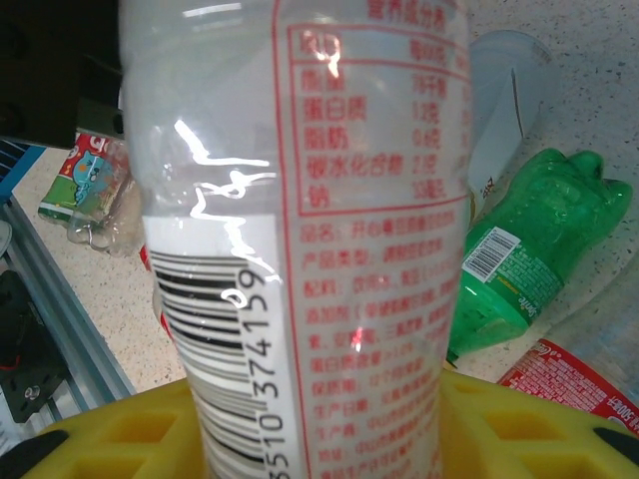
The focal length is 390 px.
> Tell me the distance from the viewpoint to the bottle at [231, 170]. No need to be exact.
Its depth is about 0.05 metres.
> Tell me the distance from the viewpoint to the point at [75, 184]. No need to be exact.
Its depth is about 0.42 metres.
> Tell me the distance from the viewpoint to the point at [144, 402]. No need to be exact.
Its depth is about 0.07 metres.
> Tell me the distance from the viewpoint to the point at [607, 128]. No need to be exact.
Its depth is about 0.27 metres.
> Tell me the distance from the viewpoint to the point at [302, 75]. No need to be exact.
Its depth is about 0.05 metres.
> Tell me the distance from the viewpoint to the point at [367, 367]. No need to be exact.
Its depth is about 0.06 metres.
